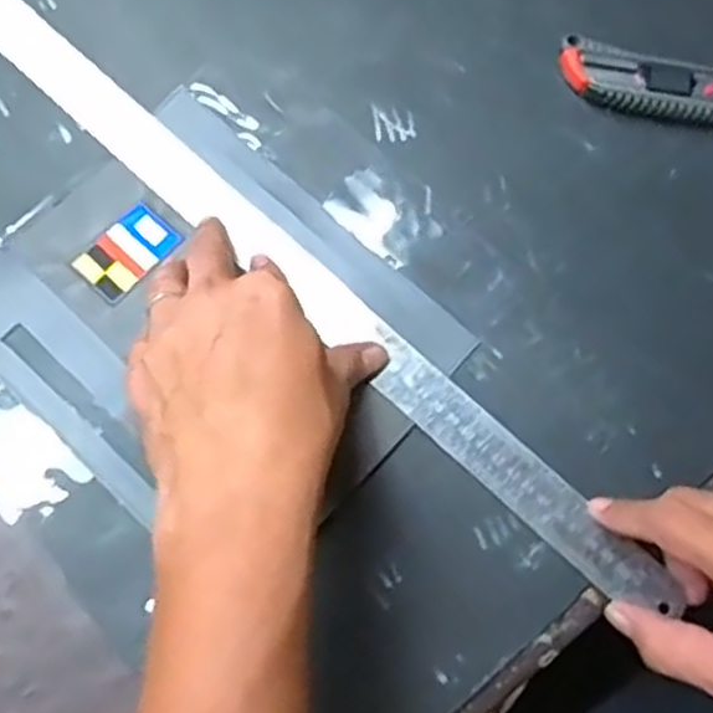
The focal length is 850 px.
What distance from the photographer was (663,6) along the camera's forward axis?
0.471 metres

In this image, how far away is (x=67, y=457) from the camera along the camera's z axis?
0.433 metres

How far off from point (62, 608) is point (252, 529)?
165 mm

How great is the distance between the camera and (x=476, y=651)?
410 millimetres

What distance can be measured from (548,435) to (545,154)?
155 millimetres

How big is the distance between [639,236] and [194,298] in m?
0.240

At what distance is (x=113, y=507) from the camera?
16.85 inches

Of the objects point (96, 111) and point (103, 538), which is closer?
point (103, 538)

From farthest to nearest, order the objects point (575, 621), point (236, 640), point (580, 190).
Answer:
point (580, 190) > point (575, 621) > point (236, 640)

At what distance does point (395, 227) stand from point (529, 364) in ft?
0.332

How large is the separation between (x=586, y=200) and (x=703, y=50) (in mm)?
113

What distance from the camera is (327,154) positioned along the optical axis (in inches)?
18.20

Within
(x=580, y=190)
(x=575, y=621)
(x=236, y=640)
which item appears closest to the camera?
(x=236, y=640)

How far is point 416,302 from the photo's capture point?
17.39 inches

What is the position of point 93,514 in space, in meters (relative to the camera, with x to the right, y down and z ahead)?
(-0.125, 0.075, 0.427)

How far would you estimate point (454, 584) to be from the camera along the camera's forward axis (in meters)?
0.415

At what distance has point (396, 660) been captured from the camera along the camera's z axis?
1.345ft

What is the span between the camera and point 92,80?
1.552ft

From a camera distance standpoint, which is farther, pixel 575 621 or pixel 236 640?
pixel 575 621

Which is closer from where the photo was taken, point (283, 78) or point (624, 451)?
point (624, 451)

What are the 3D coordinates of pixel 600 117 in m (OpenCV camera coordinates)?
(0.137, -0.134, 0.459)

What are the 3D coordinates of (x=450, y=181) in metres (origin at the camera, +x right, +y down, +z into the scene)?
(0.051, -0.096, 0.456)

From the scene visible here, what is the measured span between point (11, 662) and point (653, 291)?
14.18 inches
